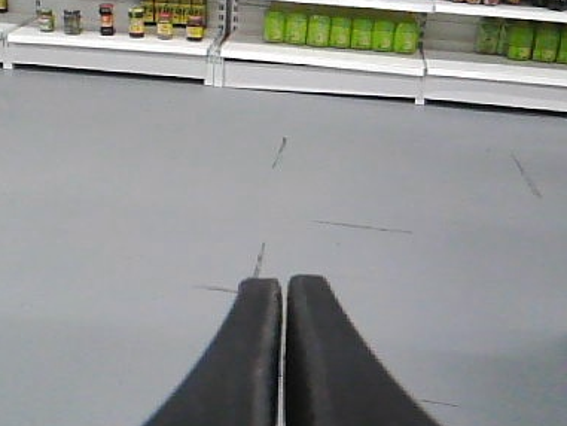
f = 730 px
Operator: what is distance between the spot at pixel (310, 142) and the spot at pixel (140, 116)
A: 4 feet B: 2 feet
Robot: B
Operator: How far away from the viewer does the spot at pixel (192, 148) sit?
A: 14 feet B: 8 feet
Robot: B
Operator: Distance, the spot at pixel (192, 148) to the spot at pixel (433, 249)?
A: 5 feet B: 2 feet C: 3 feet D: 1 foot
Robot: C
Operator: Find the distance between the spot at pixel (433, 249) and the camera.
A: 7 feet B: 10 feet C: 16 feet
Robot: A
